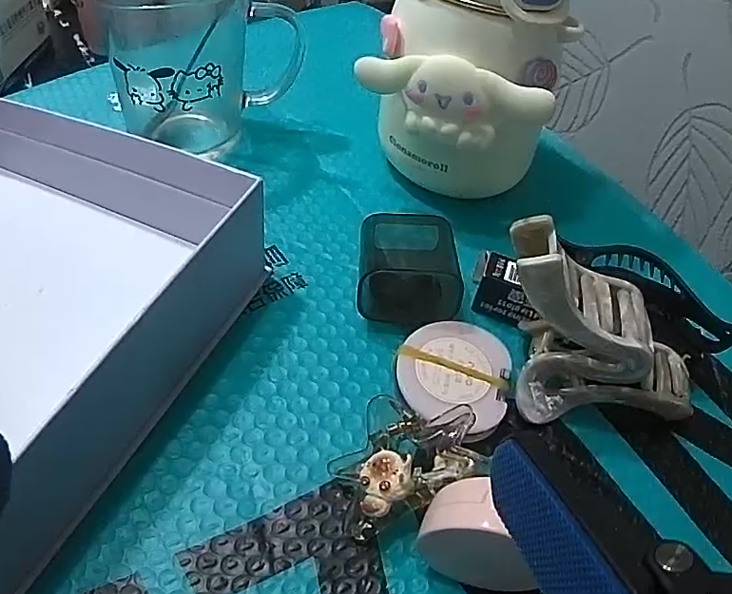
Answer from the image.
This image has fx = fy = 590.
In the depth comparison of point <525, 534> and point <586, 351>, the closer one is point <525, 534>.
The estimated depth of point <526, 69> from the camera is 10.3 inches.
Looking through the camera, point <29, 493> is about 6.1 inches away.
